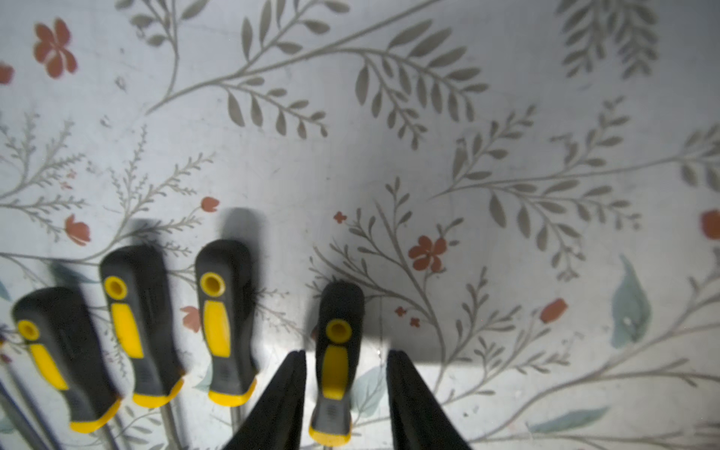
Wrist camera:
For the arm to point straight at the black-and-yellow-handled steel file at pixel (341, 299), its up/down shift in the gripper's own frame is 1.1 in up.
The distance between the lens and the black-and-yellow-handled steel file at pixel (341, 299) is 3.4 in.
